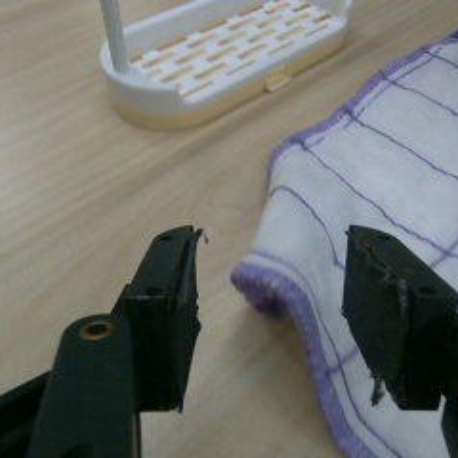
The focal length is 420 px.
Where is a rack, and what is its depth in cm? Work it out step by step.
Pixel: (214, 56)
Edge pixels: (102, 64), (310, 64)
Span in the image = 310 − 102 = 208 px
Actual span ≈ 11.9 cm
Distance from the camera = focal length × actual span / span in the image = 420 × 11.9 / 208 = 24.0 cm
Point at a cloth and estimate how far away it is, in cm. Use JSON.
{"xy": [445, 172], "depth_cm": 20.3}
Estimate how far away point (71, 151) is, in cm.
20.4
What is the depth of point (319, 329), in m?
0.14
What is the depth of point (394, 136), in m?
0.22
